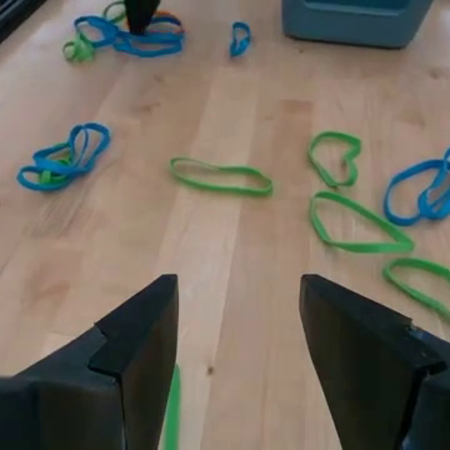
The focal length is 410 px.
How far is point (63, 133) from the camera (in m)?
0.34
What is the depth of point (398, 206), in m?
0.28
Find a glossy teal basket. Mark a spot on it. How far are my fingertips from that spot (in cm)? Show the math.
Where the fingertips would meet: pixel (240, 299), depth: about 11.0 cm
Glossy teal basket: pixel (359, 23), depth: about 40.2 cm
Forward = object depth - fingertip depth = 40.2 - 11.0 = 29.2 cm
Right of the fingertips: about 14.6 cm
Down from the fingertips: about -22.5 cm
Total distance = sqrt(forward^2 + right^2 + down^2) = sqrt(29.2^2 + 14.6^2 + (-22.5)^2) = 39.6 cm
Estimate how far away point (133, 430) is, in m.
0.06
